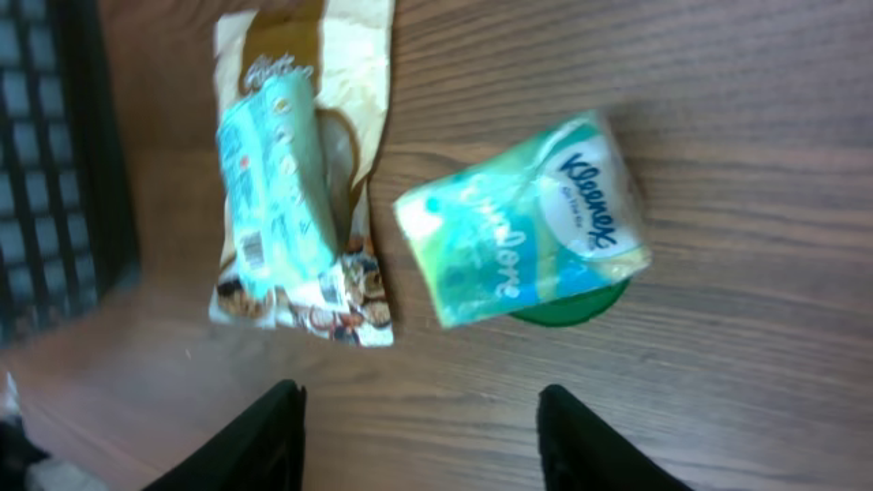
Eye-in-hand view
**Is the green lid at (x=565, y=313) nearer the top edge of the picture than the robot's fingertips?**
Yes.

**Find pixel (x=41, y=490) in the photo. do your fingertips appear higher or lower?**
Higher.

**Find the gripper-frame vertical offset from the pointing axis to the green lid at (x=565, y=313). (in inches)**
Down 0.9 in.

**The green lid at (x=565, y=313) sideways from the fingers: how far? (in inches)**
Right 2.0 in.

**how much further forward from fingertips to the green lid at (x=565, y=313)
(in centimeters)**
7.0 cm.

